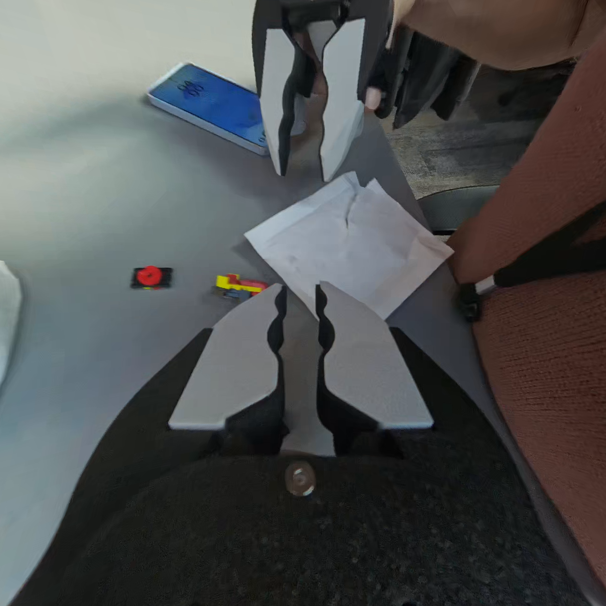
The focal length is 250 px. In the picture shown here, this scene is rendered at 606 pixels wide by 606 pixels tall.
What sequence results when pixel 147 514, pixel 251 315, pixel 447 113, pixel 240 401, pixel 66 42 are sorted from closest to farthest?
pixel 147 514 → pixel 240 401 → pixel 251 315 → pixel 66 42 → pixel 447 113

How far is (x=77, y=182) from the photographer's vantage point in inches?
9.07

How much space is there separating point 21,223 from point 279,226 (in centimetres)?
21.2

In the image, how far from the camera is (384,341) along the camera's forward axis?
0.088 m

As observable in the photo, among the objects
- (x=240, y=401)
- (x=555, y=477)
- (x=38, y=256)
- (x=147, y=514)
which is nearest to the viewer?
(x=147, y=514)

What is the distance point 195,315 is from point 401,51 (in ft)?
2.911

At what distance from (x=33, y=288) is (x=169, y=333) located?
0.355 feet

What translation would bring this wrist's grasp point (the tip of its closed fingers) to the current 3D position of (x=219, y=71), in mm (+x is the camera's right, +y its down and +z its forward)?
(-101, -273, 165)

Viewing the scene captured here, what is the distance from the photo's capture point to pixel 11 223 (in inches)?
8.23

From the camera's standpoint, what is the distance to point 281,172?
22.1 centimetres

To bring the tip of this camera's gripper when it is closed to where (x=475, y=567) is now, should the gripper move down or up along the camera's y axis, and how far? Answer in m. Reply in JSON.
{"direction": "down", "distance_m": 0.050}

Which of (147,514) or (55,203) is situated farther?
(55,203)

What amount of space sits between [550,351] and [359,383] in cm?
16.3

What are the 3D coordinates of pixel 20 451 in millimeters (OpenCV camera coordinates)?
(-173, 91, 156)

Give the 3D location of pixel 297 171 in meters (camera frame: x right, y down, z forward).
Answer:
(-0.006, -0.137, 0.264)

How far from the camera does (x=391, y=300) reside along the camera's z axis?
0.212m

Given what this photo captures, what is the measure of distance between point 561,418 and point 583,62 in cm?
22.2

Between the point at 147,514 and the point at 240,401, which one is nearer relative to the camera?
the point at 147,514

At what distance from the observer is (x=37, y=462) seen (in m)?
0.155

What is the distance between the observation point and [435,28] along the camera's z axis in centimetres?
24.7

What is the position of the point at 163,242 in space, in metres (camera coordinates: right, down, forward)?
(-0.120, -0.052, 0.218)

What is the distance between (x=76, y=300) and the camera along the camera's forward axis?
192 millimetres

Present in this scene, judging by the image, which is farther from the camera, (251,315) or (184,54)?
(184,54)

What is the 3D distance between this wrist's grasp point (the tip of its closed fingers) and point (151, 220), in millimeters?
168

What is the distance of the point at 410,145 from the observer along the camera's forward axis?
1.355 metres

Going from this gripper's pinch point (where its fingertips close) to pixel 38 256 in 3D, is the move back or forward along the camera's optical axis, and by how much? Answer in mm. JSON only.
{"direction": "forward", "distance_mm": 58}

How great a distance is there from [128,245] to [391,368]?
0.231 metres
